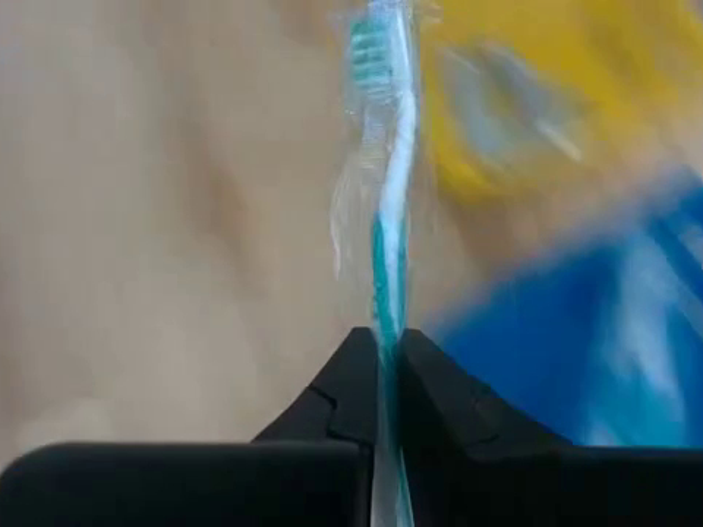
Operator: What's the depth of the blue tray at column 672, row 352 in this frame? Roughly is fine.
Robot: ~22 cm
Operator: What's the depth of the spot at column 236, row 169 in this frame? Roughly is fine.
Robot: ~26 cm
Operator: What's the depth of the spot at column 344, row 34 in this frame? Roughly is fine.
Robot: ~29 cm
